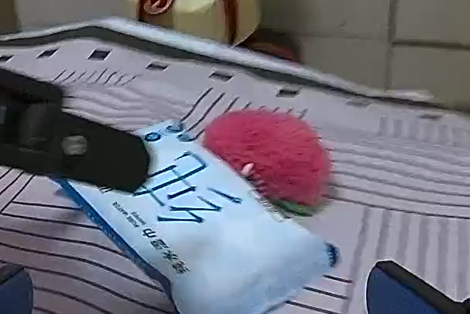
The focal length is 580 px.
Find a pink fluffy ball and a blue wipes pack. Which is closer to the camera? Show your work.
Pink fluffy ball: pixel (281, 145), depth ≈ 27.8 cm
Blue wipes pack: pixel (199, 230), depth ≈ 24.1 cm
Depths: 24.1 < 27.8
Closer to the camera: blue wipes pack
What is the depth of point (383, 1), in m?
0.907
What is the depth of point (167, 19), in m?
0.782
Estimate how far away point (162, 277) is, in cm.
22.2
